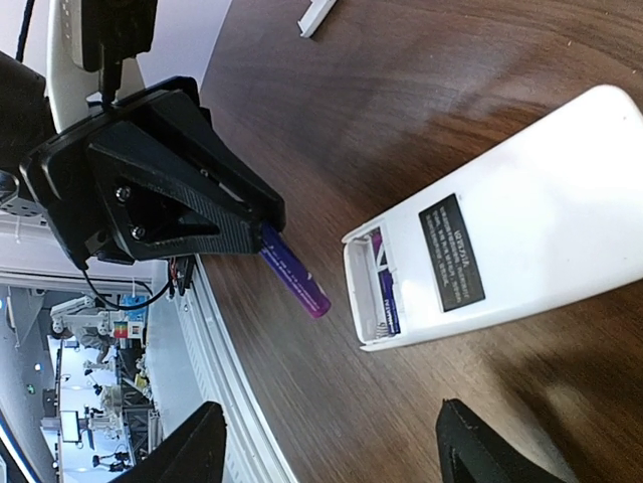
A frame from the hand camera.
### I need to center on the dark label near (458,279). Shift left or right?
right

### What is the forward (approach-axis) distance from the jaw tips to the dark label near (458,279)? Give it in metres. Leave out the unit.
0.028

